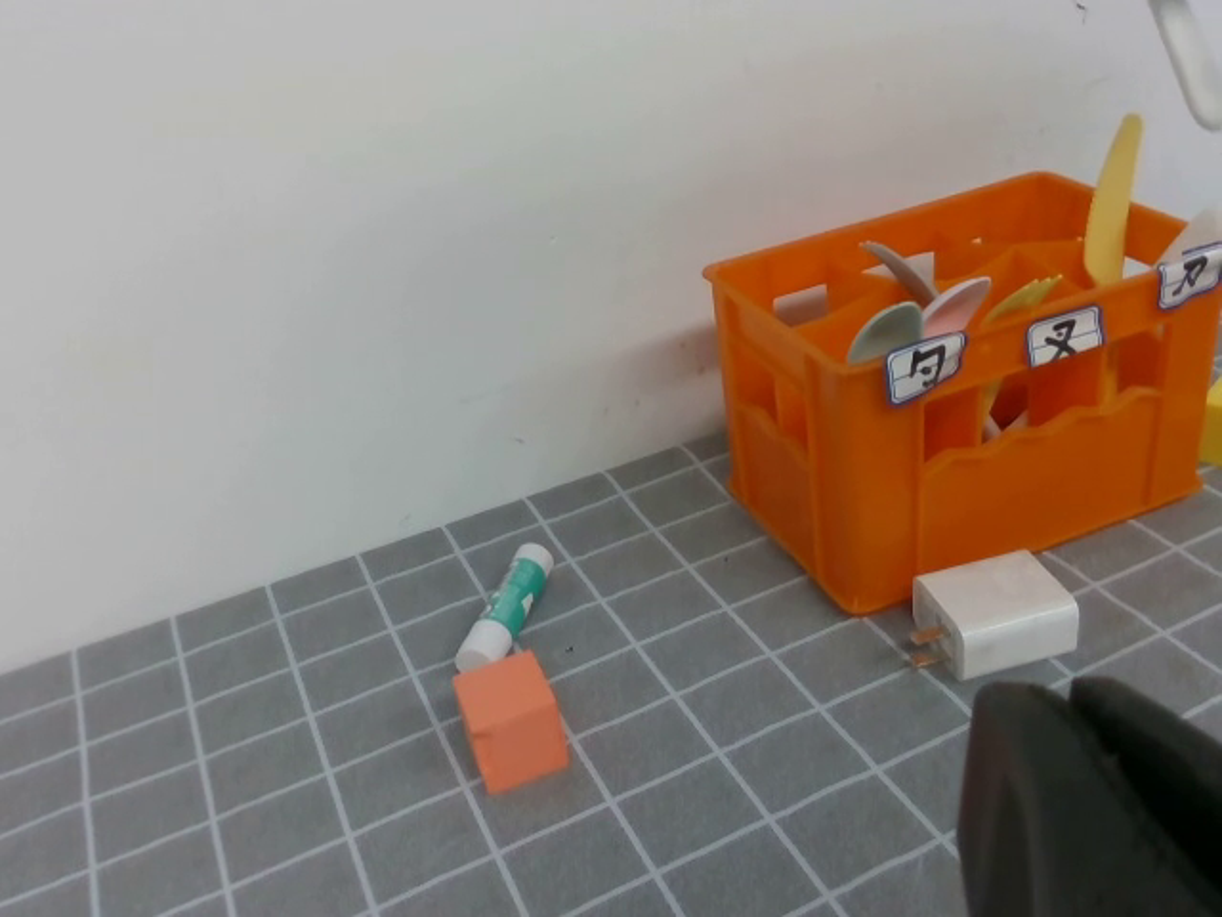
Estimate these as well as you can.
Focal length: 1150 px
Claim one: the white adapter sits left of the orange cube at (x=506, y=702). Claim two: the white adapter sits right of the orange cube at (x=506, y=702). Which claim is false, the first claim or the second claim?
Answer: The first claim
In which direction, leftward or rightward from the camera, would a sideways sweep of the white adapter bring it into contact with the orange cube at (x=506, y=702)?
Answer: Leftward
